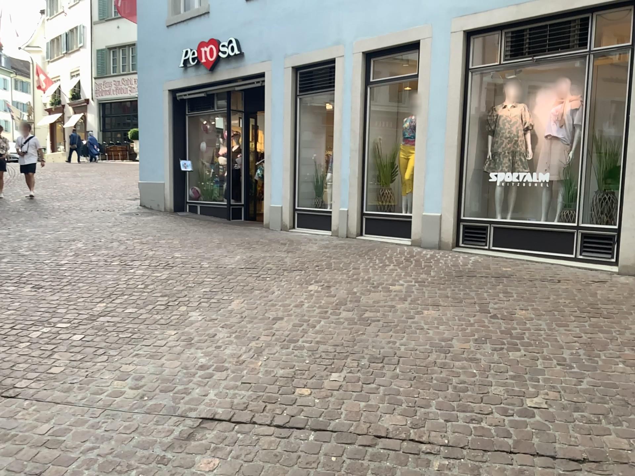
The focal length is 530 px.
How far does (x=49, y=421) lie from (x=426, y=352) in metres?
2.29

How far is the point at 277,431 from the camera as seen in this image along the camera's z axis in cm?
266

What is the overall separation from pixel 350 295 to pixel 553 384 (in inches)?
81.8

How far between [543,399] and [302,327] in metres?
1.79

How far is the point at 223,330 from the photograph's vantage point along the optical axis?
4.05 metres

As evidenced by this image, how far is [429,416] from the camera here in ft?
9.04

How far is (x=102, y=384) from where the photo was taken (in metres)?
3.24

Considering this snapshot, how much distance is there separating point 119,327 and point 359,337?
189cm

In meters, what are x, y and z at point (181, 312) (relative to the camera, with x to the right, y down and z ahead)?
(-1.10, 0.62, 4.47)

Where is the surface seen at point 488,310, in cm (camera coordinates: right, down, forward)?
(143, 58, 430)

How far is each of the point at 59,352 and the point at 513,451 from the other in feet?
9.92

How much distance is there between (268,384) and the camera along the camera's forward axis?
3156mm

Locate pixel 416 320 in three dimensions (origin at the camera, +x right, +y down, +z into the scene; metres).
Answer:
(0.81, 0.64, 4.13)

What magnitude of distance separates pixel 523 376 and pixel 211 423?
182cm

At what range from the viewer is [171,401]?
300cm

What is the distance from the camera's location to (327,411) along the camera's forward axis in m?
2.83

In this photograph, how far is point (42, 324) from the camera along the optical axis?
4316 mm

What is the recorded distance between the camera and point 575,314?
4125mm
